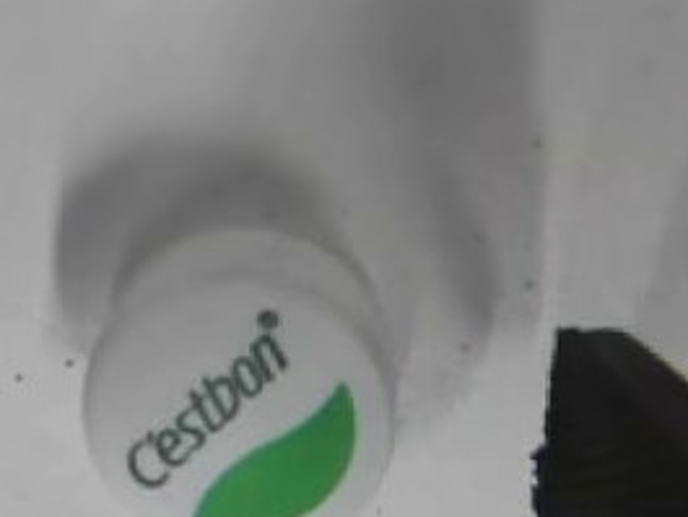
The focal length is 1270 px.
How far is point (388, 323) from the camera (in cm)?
12.5
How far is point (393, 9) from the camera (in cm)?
11.6
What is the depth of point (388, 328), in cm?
12.4
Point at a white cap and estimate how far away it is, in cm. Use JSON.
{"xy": [237, 390], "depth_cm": 11.6}
